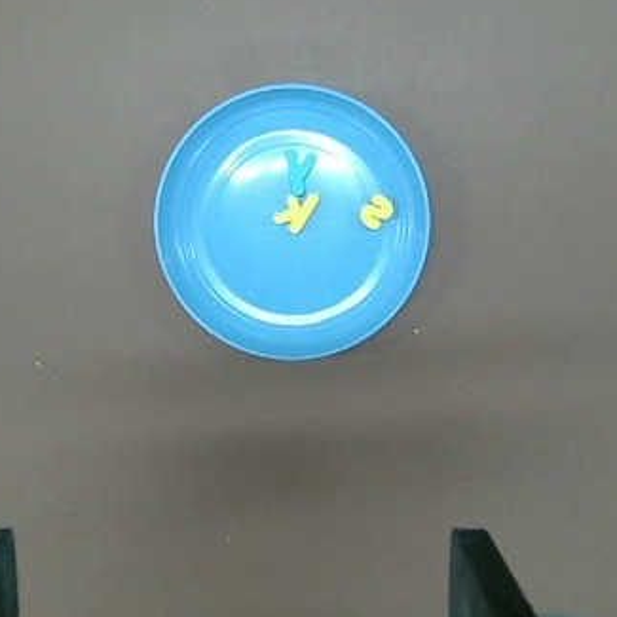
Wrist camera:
The blue plate at column 295, row 211 — how wide is it in reality (cm)? Number only.

20

Depth estimate for the blue plate at column 295, row 211, please. [cm] Number only.

54

